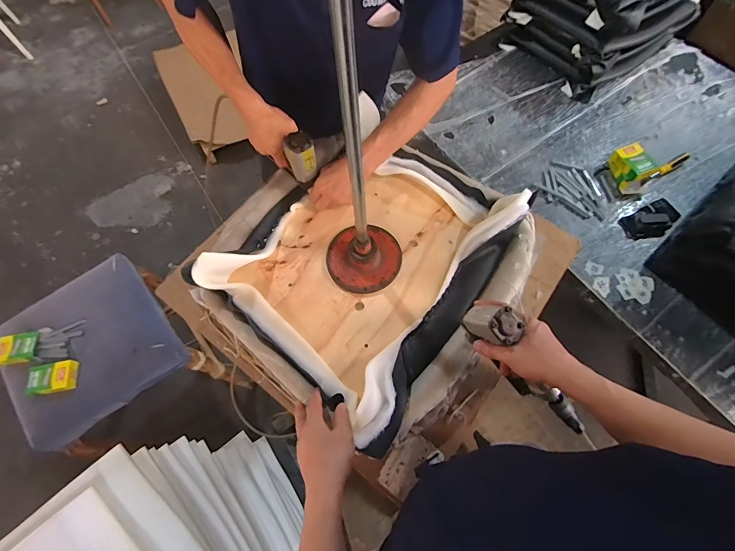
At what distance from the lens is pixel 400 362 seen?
63.0cm

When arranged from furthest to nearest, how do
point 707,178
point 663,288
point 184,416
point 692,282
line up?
point 184,416 → point 707,178 → point 663,288 → point 692,282

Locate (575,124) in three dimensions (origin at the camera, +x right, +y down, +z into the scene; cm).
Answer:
(72.3, -52.7, 129.1)

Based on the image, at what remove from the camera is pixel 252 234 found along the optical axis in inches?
30.47

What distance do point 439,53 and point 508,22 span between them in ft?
3.18

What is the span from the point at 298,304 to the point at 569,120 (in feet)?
3.86

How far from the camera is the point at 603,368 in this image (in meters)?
1.63

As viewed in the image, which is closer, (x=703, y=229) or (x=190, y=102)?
(x=703, y=229)

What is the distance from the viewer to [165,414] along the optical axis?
1851 millimetres

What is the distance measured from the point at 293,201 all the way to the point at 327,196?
0.11 meters

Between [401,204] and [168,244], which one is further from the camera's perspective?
[168,244]

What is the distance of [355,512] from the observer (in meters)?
1.25

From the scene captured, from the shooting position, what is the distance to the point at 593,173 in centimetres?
118.8

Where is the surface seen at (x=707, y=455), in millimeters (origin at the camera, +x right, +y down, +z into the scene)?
(365, 193, 398)

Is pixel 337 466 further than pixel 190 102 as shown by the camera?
No

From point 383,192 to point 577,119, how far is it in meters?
0.93

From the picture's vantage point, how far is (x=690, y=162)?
45.53 inches

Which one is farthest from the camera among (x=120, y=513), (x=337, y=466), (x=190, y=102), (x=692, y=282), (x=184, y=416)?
(x=190, y=102)

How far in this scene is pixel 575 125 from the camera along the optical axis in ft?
4.23

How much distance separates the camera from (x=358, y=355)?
66.4 cm

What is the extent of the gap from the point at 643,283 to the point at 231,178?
2.10 meters

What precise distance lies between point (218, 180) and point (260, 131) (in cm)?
170.5

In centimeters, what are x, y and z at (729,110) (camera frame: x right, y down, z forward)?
(121.3, -55.1, 124.2)
